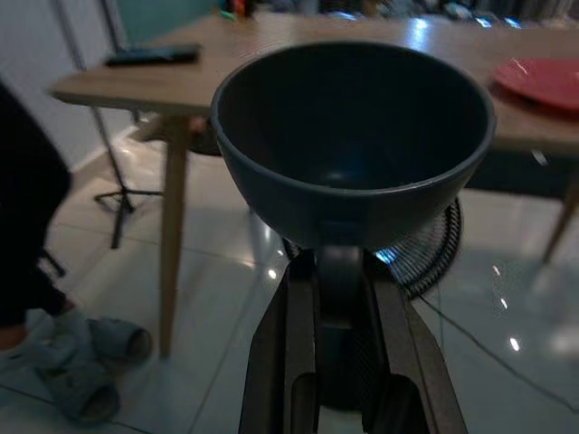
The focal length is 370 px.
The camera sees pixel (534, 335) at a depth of 1001 millimeters.
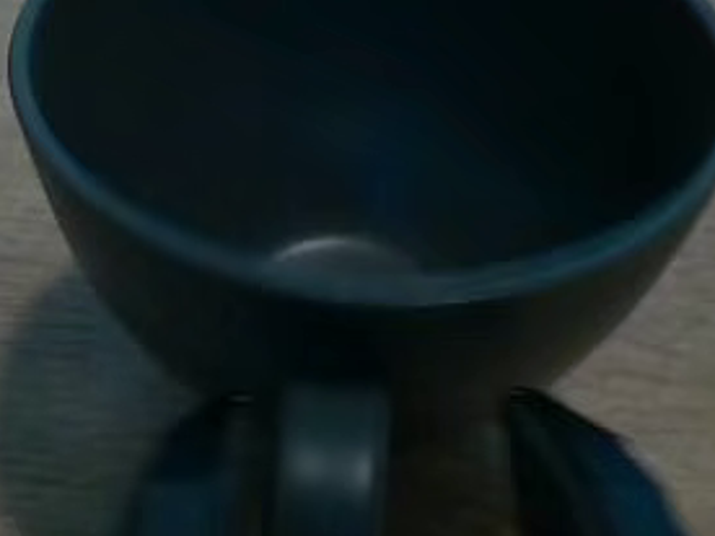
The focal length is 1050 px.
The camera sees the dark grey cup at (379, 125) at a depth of 179 millimeters.
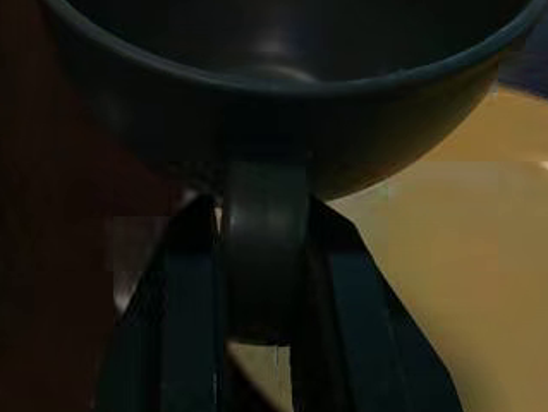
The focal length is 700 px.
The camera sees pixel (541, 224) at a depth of 279 millimeters.
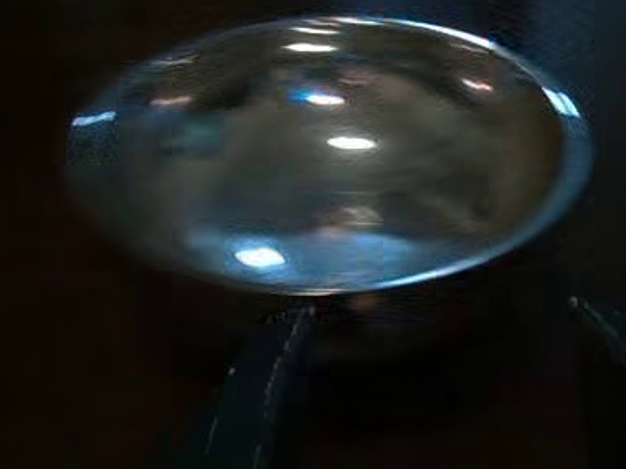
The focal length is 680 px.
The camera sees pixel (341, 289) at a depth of 164 millimeters.
